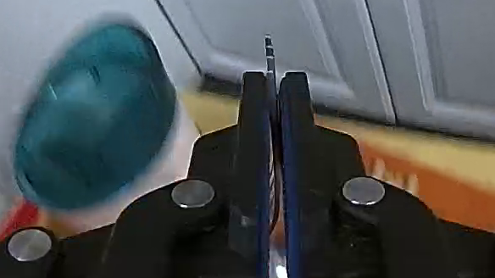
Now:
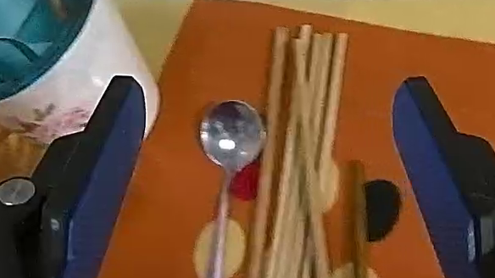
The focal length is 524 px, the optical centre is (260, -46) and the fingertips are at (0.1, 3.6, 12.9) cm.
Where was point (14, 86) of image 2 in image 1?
[85, 190]
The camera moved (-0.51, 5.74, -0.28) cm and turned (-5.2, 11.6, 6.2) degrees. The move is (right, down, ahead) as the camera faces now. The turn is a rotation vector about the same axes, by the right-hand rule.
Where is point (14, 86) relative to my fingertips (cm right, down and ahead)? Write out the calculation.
Match in image 1: (85, 190)
Lens distortion: too large to triangulate
Estimated depth ≈ 24.1 cm
Right of the camera ≈ -12.6 cm
Down from the camera ≈ 6.7 cm
Offset = (right, down, depth) - fingertips = (-12.6, 6.7, 24.1) - (0.1, 3.6, 12.9) = (-12.7, 3.1, 11.2) cm
Between the fingers? no
